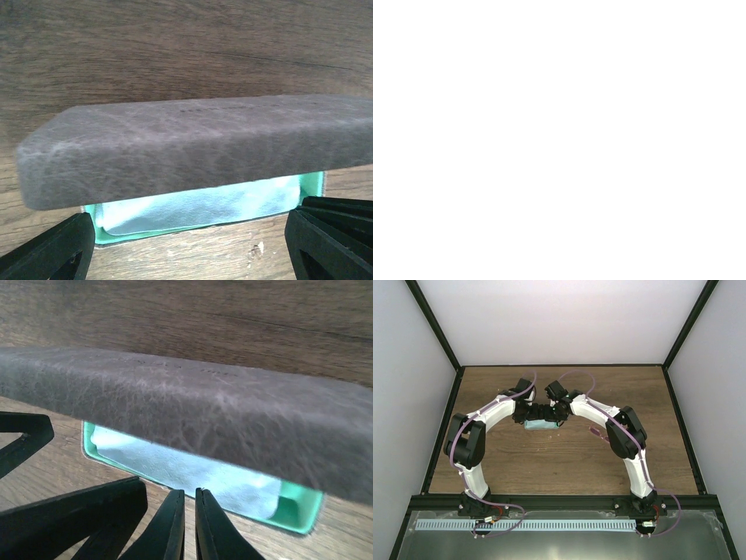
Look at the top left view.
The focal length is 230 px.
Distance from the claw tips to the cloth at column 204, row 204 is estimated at 5.3 cm.
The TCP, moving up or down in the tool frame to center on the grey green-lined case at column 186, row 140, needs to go 4.6 cm up.
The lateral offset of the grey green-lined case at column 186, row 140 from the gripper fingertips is 0.1 cm to the left.
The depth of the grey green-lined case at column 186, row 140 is 6.1 cm.
